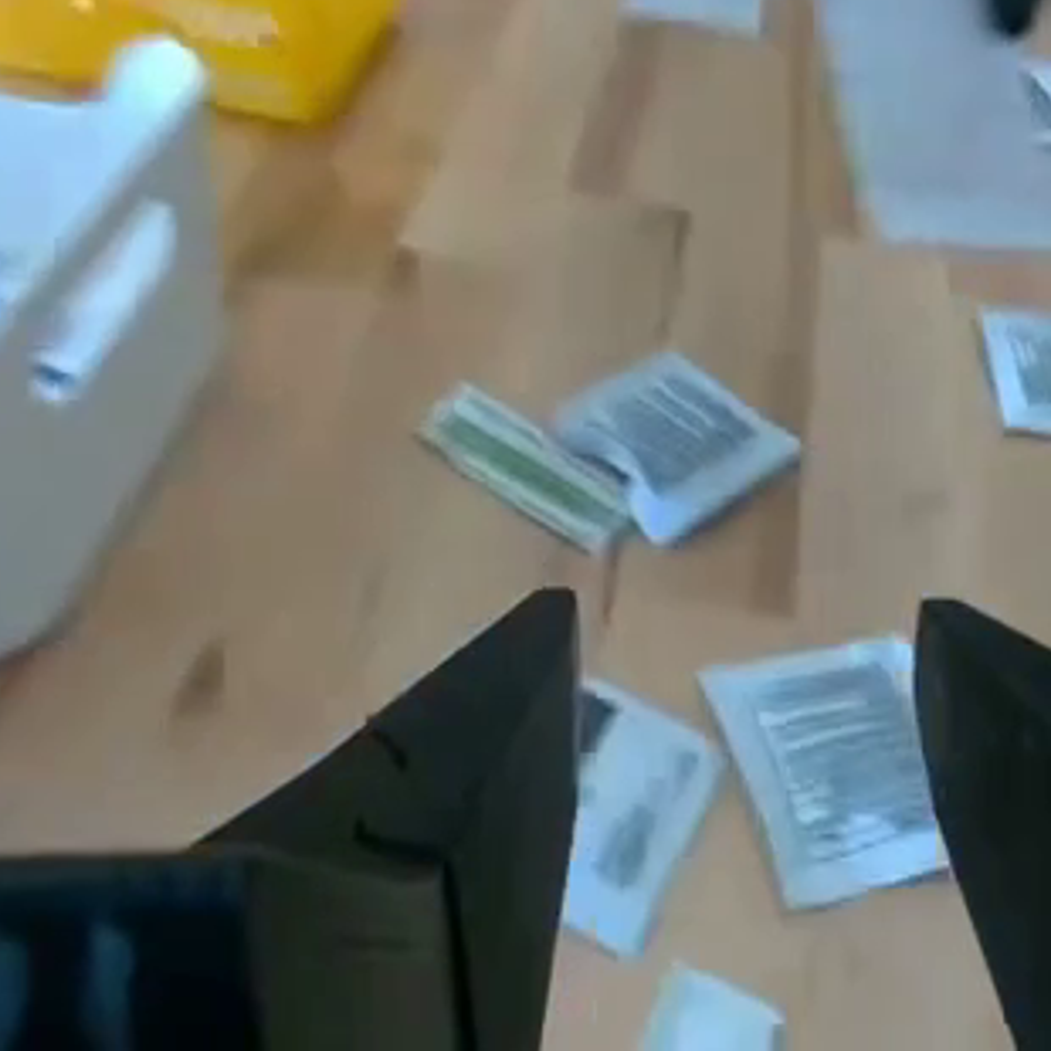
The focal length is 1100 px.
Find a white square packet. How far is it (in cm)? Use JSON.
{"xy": [645, 761], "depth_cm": 23.4}
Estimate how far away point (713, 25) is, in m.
0.46
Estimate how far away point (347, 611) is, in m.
0.25
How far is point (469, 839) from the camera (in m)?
0.06
